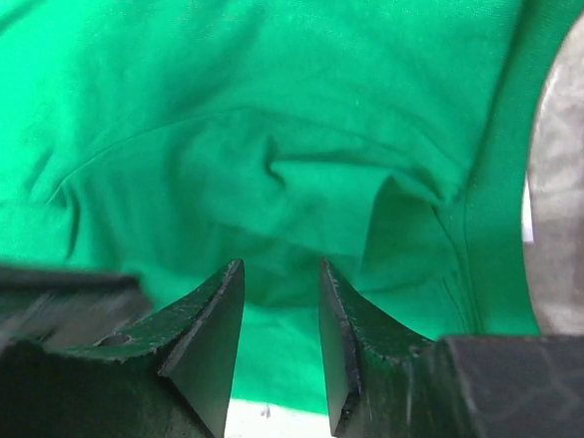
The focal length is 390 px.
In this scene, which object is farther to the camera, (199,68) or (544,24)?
(199,68)

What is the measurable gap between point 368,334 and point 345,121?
9.7 centimetres

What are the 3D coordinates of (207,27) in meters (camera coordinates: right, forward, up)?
(-0.034, 0.155, 0.076)

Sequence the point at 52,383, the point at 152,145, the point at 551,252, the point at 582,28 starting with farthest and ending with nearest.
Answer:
the point at 152,145 > the point at 551,252 > the point at 582,28 > the point at 52,383

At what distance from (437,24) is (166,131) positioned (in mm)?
119

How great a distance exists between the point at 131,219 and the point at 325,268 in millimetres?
120

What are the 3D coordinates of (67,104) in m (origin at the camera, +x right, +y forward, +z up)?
(-0.107, 0.186, 0.055)

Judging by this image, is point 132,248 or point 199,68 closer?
point 199,68

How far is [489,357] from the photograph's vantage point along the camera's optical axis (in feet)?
0.106

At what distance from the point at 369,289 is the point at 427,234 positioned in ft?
0.110

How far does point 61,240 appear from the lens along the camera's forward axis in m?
0.218

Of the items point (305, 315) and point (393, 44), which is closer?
point (393, 44)

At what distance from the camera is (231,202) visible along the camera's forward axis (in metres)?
0.180

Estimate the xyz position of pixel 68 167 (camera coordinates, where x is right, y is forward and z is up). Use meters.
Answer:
(-0.112, 0.196, 0.026)

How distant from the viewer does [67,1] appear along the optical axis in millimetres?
173

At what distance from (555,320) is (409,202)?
78 millimetres

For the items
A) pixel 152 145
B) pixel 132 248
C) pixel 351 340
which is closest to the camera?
pixel 351 340

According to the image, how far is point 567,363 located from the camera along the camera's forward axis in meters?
0.032

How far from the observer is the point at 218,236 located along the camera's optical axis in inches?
7.45

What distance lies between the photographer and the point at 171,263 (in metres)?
0.208

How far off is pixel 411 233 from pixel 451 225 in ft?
0.052

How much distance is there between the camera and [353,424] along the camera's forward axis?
62 mm

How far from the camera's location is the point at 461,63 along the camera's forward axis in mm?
137
